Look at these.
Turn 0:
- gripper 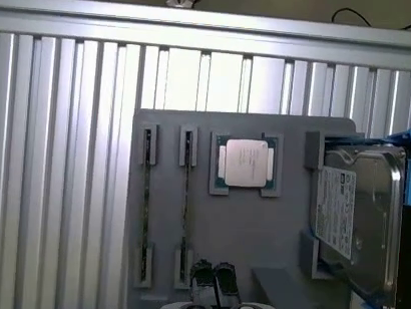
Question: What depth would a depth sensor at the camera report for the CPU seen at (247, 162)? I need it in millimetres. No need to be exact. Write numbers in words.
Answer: three hundred fifty-five millimetres

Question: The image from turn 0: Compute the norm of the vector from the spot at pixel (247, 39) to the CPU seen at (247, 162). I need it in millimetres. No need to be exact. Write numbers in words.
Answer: one hundred seventeen millimetres

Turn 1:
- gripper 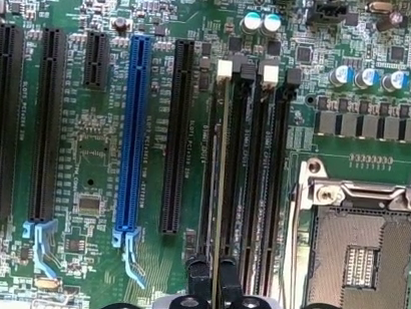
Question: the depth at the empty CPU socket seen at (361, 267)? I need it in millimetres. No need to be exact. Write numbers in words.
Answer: one hundred ninety-six millimetres

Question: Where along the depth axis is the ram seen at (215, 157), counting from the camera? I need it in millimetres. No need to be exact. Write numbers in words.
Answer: one hundred eighty-nine millimetres

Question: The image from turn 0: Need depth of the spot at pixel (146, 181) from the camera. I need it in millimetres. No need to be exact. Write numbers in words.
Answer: three hundred sixty-two millimetres

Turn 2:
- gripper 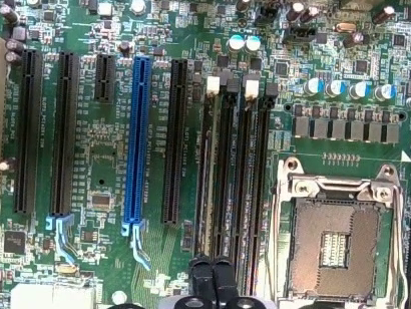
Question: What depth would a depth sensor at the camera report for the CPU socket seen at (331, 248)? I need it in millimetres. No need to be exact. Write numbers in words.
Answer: two hundred twenty-nine millimetres

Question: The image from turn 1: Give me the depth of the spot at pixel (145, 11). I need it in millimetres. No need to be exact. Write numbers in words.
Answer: one hundred eighty-eight millimetres

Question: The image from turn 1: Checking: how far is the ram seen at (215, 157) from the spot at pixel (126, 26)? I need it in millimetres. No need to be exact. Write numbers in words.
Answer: seventy-five millimetres

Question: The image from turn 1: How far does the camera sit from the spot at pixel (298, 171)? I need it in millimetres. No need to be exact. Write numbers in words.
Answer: one hundred ninety-four millimetres

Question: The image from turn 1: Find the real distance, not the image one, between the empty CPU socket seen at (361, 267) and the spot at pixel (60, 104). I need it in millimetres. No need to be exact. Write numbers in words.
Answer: one hundred sixty-five millimetres

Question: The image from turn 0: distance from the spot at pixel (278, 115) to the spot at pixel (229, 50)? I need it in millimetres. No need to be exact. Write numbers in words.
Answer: seventy-six millimetres

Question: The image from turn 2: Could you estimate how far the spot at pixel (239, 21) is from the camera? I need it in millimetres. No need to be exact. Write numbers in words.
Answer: two hundred twenty-five millimetres

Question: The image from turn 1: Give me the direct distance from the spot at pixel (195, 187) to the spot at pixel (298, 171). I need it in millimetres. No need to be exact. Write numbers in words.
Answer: fifty millimetres

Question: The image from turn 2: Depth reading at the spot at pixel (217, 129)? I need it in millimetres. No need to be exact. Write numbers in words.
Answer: two hundred twenty-two millimetres

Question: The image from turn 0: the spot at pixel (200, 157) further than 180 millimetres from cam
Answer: yes

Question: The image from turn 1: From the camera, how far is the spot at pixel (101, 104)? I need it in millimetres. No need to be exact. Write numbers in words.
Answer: one hundred eighty-seven millimetres

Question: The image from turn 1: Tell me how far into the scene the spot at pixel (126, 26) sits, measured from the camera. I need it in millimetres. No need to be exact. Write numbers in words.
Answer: one hundred eighty-six millimetres

